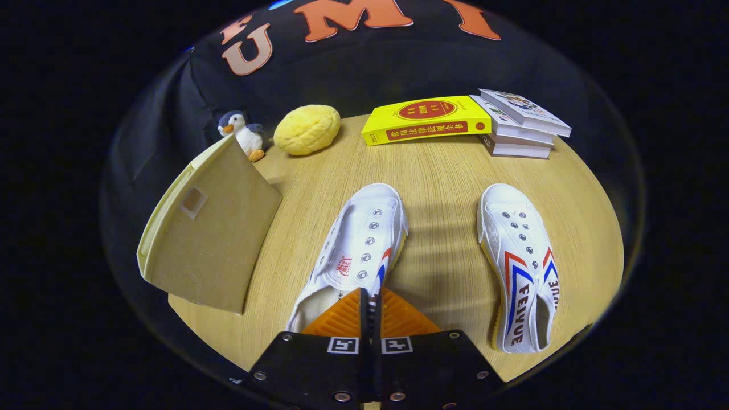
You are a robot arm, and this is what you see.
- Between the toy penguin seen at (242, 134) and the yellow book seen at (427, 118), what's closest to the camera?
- The yellow book is closer to the camera.
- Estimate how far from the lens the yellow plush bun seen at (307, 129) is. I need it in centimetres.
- 35.8 cm from the camera.
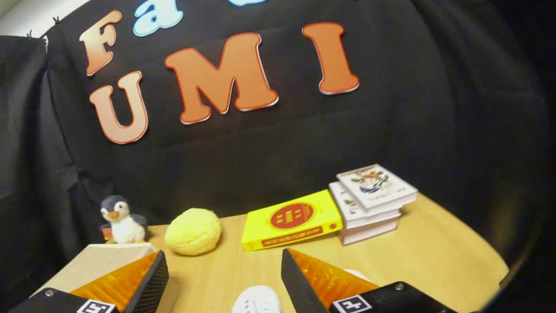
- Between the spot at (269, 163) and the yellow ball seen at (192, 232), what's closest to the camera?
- The yellow ball seen at (192, 232) is closer to the camera.
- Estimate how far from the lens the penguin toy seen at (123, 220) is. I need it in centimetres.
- 58.5 cm from the camera.
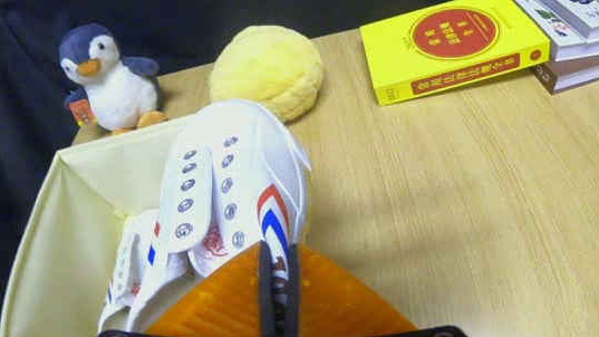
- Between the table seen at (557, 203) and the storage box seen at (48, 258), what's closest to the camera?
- The storage box is closer to the camera.
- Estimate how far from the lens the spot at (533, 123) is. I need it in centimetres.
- 42.0 cm from the camera.
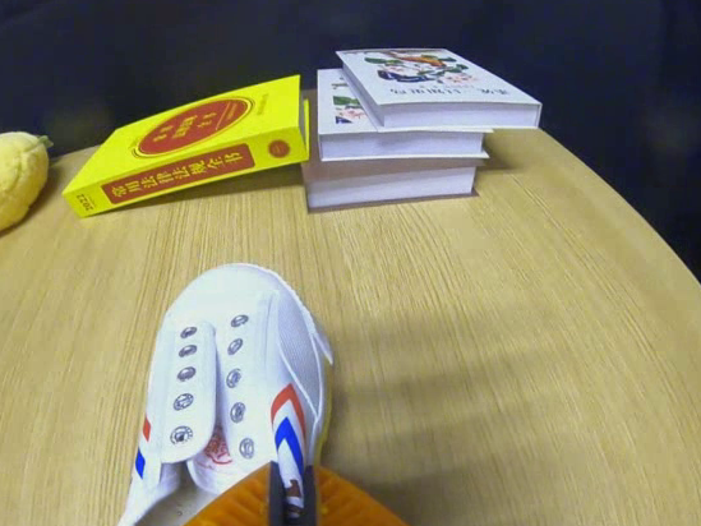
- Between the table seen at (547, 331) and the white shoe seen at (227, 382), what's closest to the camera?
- The white shoe is closer to the camera.
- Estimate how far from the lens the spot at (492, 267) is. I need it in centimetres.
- 31.8 cm from the camera.
